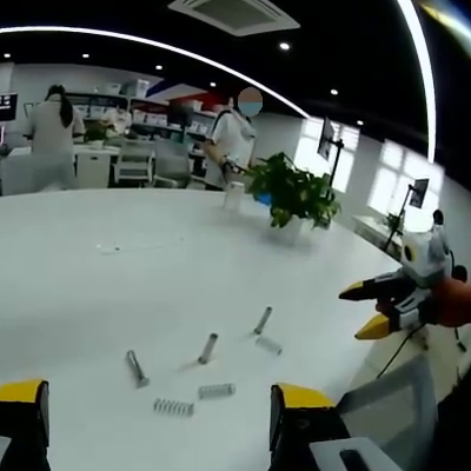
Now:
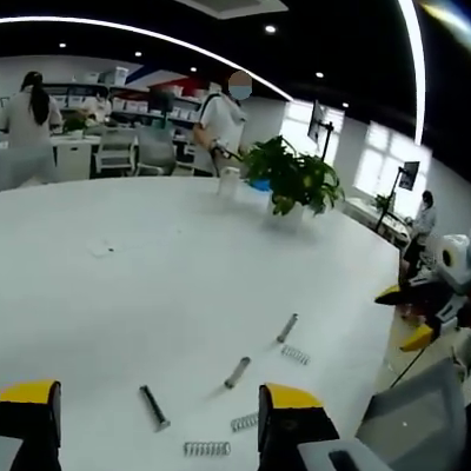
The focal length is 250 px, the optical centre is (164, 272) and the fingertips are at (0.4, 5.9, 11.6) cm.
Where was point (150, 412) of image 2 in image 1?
[133, 371]
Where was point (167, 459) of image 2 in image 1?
[140, 411]
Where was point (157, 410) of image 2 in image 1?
[139, 370]
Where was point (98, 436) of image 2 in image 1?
[87, 387]
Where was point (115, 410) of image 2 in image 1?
[105, 368]
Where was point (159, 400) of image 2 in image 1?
[142, 364]
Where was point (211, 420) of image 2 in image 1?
[181, 386]
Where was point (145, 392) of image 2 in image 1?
[131, 356]
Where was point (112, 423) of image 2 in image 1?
[100, 378]
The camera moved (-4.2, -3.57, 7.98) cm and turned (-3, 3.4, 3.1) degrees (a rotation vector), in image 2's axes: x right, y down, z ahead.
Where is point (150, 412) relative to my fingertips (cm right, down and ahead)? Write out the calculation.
Same point in image 1: (133, 371)
Lens distortion: too large to triangulate
Estimated depth ~ 26.2 cm
Right of the camera ~ -1.7 cm
Down from the camera ~ 16.6 cm
From the fingertips = (right, down, depth) - fingertips = (-1.7, 16.6, 26.2) - (0.4, 5.9, 11.6) = (-2.1, 10.7, 14.6) cm
If I closed now, would that point be between the fingertips? no
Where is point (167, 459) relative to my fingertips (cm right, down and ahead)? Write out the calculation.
Same point in image 1: (140, 411)
Lens distortion: too large to triangulate
Estimated depth ~ 21.4 cm
Right of the camera ~ 0.4 cm
Down from the camera ~ 20.2 cm
From the fingertips = (right, down, depth) - fingertips = (0.4, 20.2, 21.4) - (0.4, 5.9, 11.6) = (0.0, 14.3, 9.8) cm
If I closed now, would that point be between the fingertips? no
